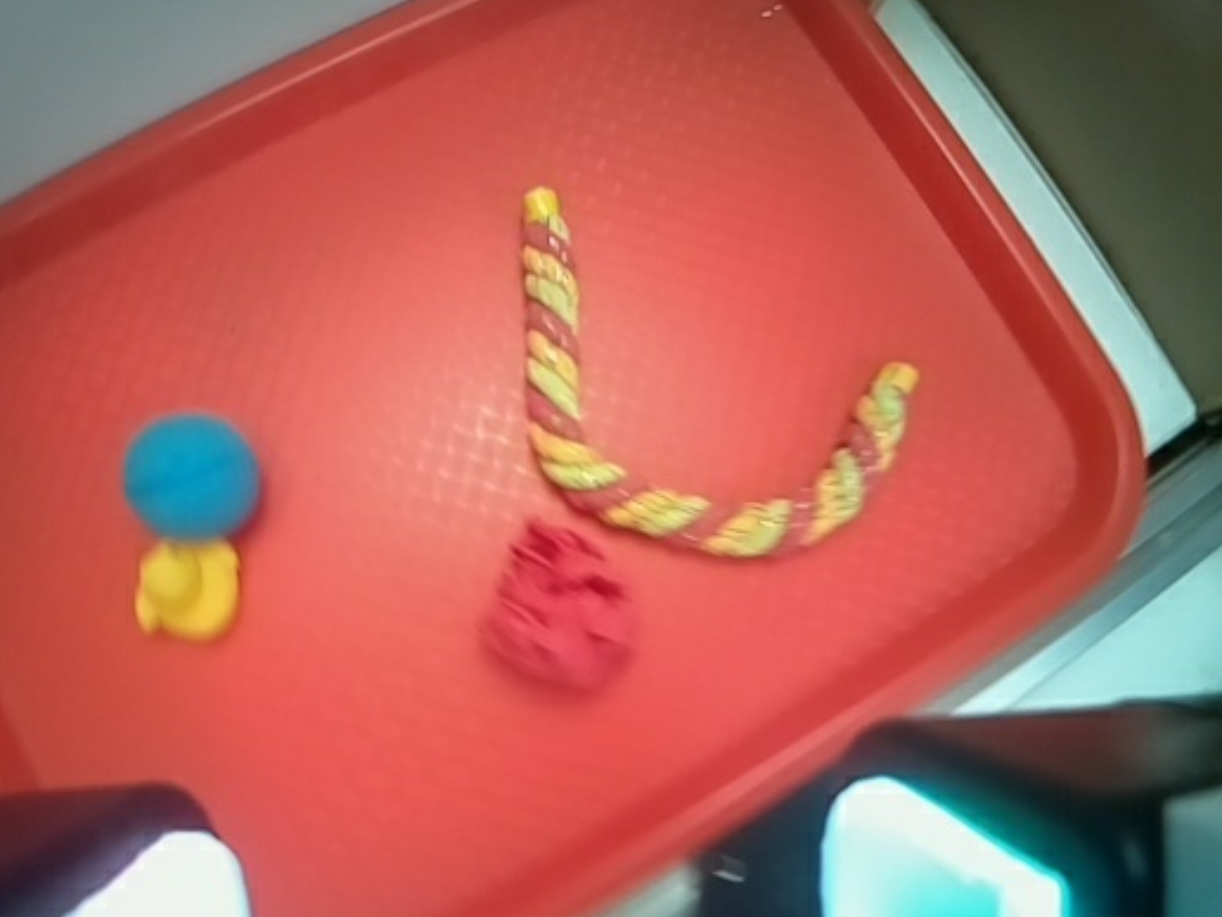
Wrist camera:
- How broad is the ball near x=188, y=472 in centimeters?
- approx. 3.8 cm
- The ball near x=188, y=472 — depth in centimeters?
- approx. 22.4 cm
- How much distance separates the camera from the tray near x=287, y=259 in centimeters?
- approx. 25.9 cm
